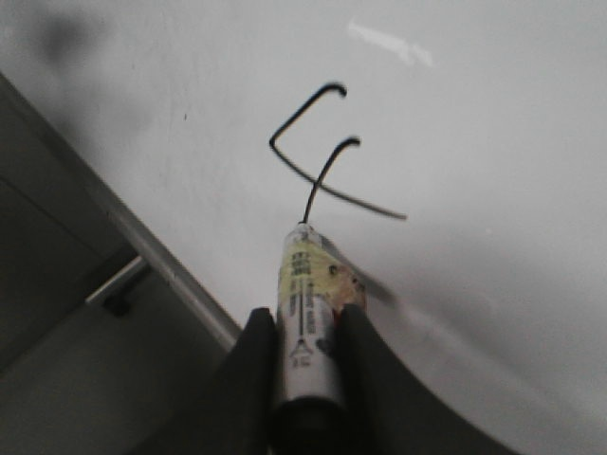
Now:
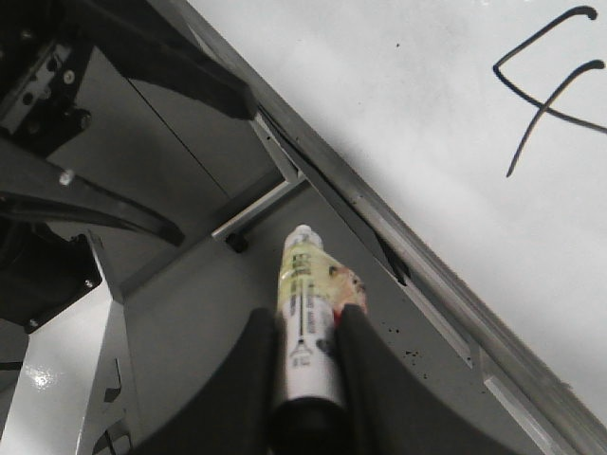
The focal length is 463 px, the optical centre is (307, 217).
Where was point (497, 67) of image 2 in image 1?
[273, 142]
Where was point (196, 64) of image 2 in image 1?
moved
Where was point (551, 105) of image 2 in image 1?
[323, 181]
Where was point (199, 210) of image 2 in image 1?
[67, 276]
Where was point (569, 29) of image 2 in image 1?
[326, 107]
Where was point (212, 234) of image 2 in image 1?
[87, 300]
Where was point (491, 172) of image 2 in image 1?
hidden
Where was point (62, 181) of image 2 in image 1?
moved
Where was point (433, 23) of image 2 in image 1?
[212, 94]
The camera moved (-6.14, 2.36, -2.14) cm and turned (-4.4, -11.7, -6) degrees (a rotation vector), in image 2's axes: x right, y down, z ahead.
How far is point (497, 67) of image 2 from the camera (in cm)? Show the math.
Match in image 1: (273, 142)
Lens distortion: small
With the camera's turn undone = (273, 142) rotated by (4.4, 11.7, 6) degrees = (378, 106)
Shift in x = 378 - 497 = -119 px
Pixels from centre = 378 - 307 = 71 px
Depth = (focal length * move right - pixels from centre * move ahead) / shift = (463 * (-6.14) - 71 * (-2.14)) / (-119) = (-2842.82 - (-151.94)) / (-119) = -2690.88 / (-119) = 22.6 cm
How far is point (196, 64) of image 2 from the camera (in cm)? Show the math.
Match in image 1: it moved, so can't triangulate
Estimated depth ~ 13.7 cm
